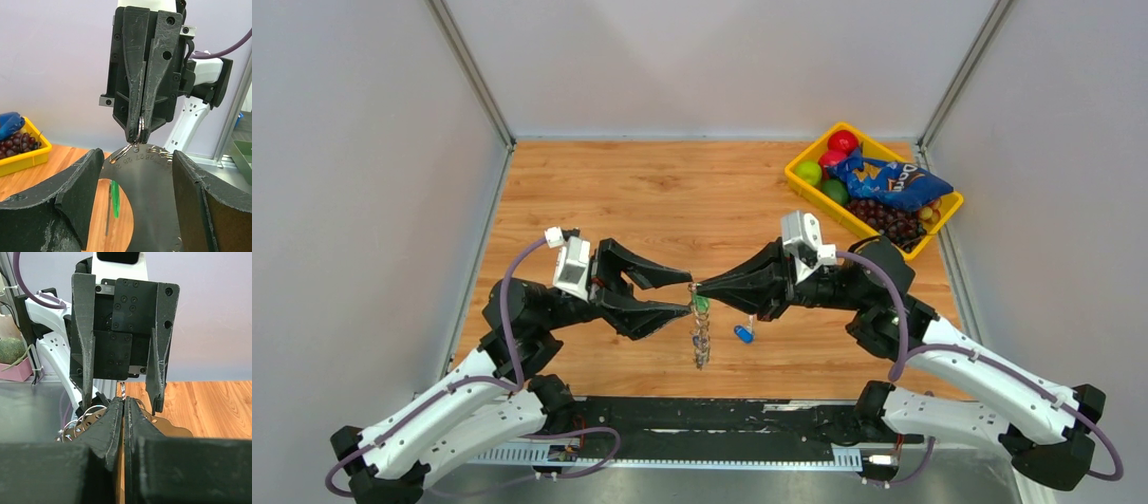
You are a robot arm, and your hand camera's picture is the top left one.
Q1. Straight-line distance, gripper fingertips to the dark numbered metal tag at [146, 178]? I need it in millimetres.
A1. The dark numbered metal tag at [146, 178] lies roughly 18 millimetres from the fingertips.

